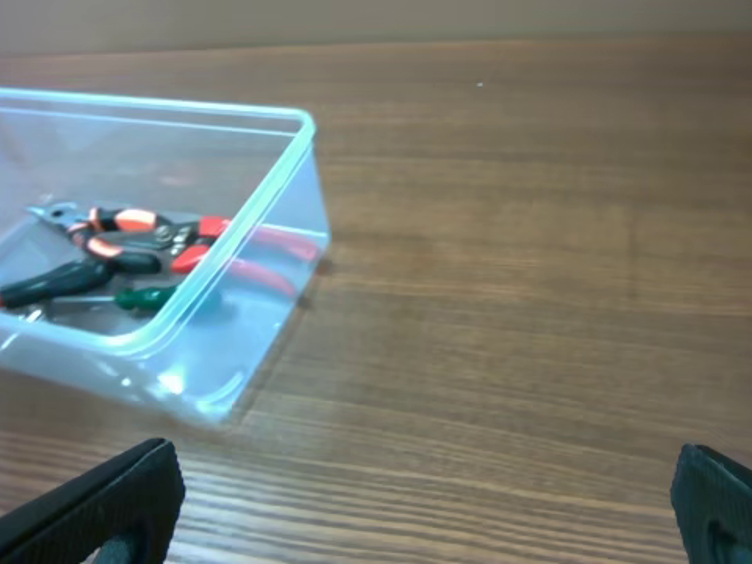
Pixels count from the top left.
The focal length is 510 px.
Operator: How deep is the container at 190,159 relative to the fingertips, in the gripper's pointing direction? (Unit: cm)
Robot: 31.0
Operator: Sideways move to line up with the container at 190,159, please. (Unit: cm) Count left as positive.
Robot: 18.0
